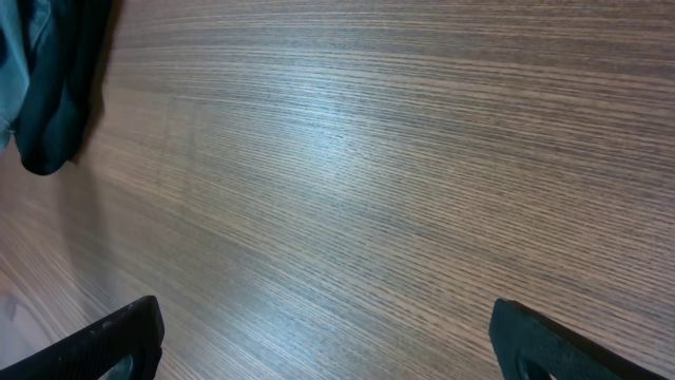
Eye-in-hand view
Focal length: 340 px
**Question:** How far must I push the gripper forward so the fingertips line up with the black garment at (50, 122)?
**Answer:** about 0.288 metres

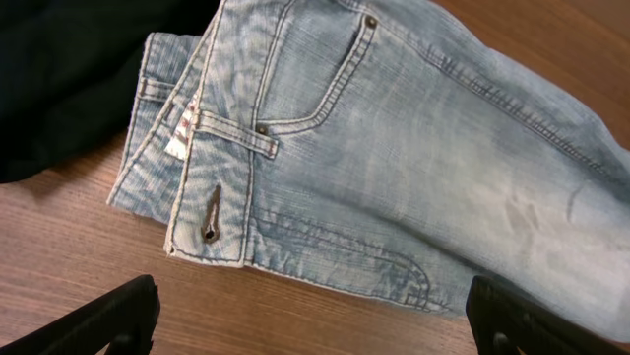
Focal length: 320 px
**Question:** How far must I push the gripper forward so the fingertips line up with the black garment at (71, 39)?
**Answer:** about 0.123 metres

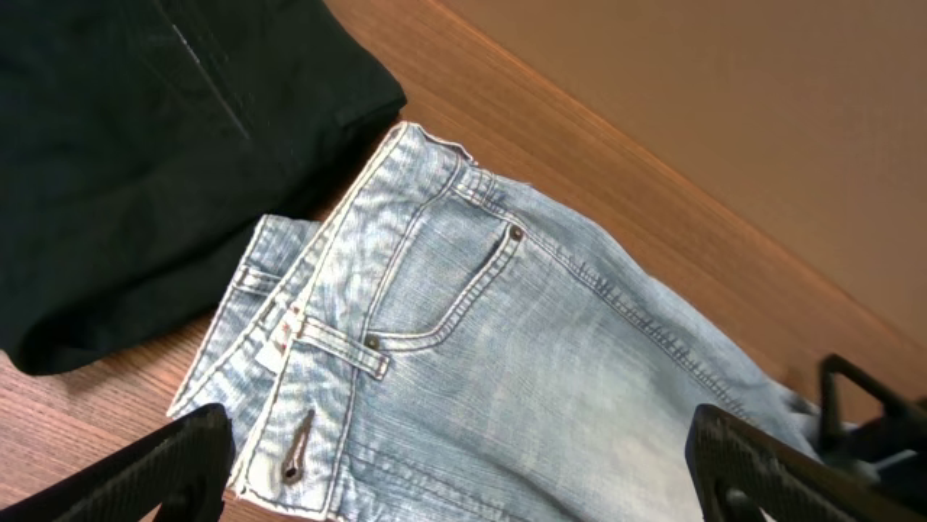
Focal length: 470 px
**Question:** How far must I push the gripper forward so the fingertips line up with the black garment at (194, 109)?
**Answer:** about 0.197 metres

